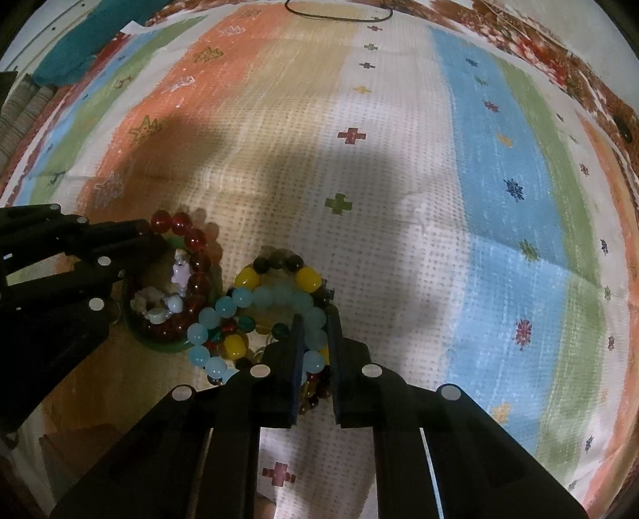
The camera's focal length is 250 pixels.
measured depth of the spot at pixel [361, 123]: 172 mm.
the spot at pixel [520, 230] distance to camera: 148 mm.
depth to the spot at pixel [496, 400]: 116 mm.
the spot at pixel [362, 107] compared to the spot at pixel [416, 368], nearer: The spot at pixel [416, 368].
